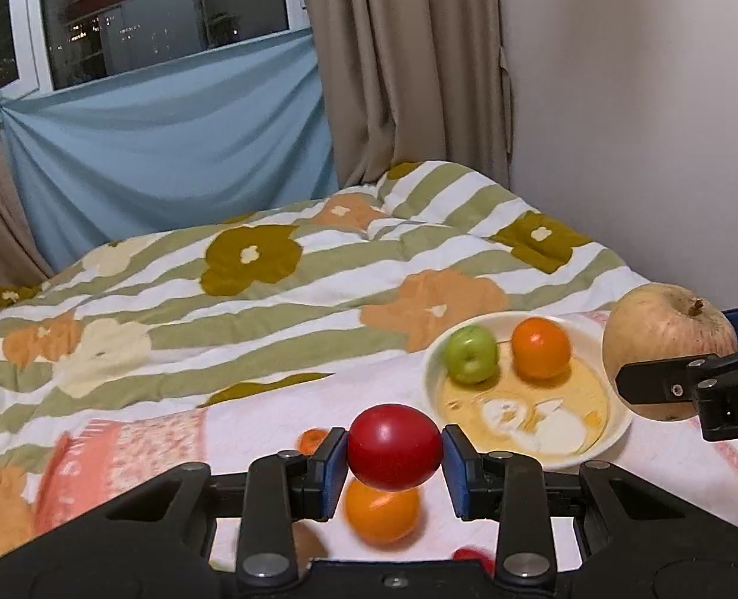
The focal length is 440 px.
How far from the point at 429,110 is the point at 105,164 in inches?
43.60

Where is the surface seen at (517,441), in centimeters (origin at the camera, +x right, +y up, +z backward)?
(12.5, -12.0, -34.6)

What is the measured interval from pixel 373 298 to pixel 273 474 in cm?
79.3

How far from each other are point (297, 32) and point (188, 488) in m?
1.550

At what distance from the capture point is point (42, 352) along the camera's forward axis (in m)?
0.822

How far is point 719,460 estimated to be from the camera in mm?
285

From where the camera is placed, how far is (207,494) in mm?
90

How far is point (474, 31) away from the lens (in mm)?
1287

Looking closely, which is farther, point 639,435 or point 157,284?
point 157,284

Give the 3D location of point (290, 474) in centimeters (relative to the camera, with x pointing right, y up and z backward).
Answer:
(-2.1, -4.4, -10.5)

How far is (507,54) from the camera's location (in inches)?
51.96

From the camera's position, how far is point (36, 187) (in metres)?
1.213

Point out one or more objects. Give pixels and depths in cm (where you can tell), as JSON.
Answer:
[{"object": "dark window", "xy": [167, 4]}, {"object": "small red fruit", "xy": [395, 446], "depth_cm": 13.1}, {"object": "plain wall", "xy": [670, 105], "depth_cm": 78.8}, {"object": "orange", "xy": [541, 348], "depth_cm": 38.2}, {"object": "white bowl", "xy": [617, 430], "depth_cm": 30.3}, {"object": "green apple", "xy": [470, 354], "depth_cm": 39.2}]

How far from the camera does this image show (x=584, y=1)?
900 millimetres

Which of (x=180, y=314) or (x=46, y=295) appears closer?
(x=180, y=314)

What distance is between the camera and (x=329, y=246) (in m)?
0.972

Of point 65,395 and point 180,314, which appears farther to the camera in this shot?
point 180,314

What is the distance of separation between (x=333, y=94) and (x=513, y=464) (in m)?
1.359
